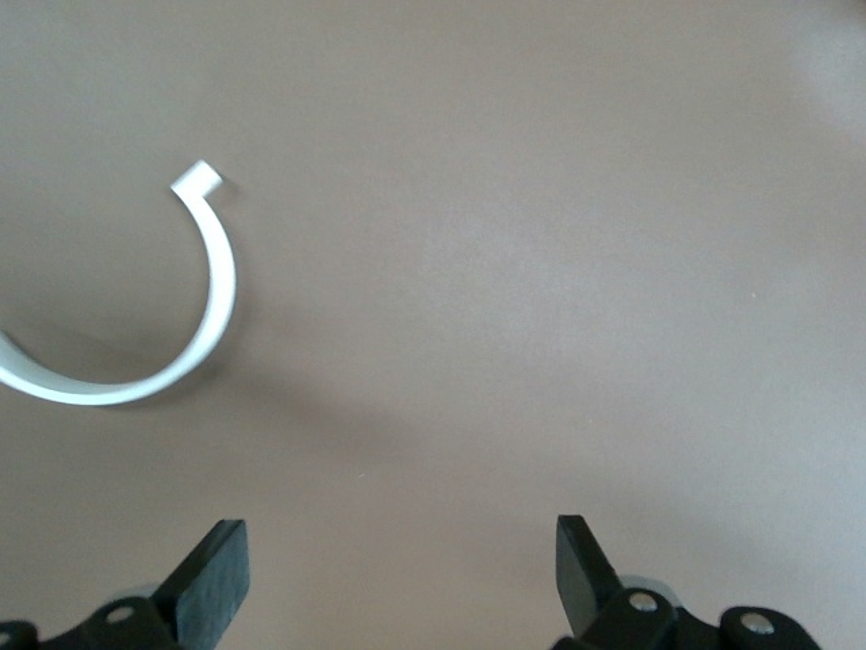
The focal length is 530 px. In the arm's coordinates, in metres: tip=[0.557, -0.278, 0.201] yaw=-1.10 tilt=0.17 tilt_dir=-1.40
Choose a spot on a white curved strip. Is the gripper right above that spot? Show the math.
White curved strip: at (221, 306)
Going straight down, the gripper lands at: (374, 380)
Gap right in the image ≈ -0.095 m
Gap up in the image ≈ 0.056 m
Image right, in the arm's axes = (cos(yaw), sin(yaw)) = (cos(-1.10), sin(-1.10)) = (0.454, -0.891)
Image up, in the arm's axes = (-sin(yaw), cos(yaw)) = (0.891, 0.454)
Move = gap right × image right + gap up × image up = -0.095 × (0.454, -0.891) + 0.056 × (0.891, 0.454) = (0.007, 0.110) m
Goal = tip + move = (0.557, -0.278) + (0.007, 0.110) = (0.564, -0.168) m
Distance to move = √(0.007² + 0.110²) = 0.110 m
Lined up (within 0.02 m)? 0.110 ≥ 0.02, so no
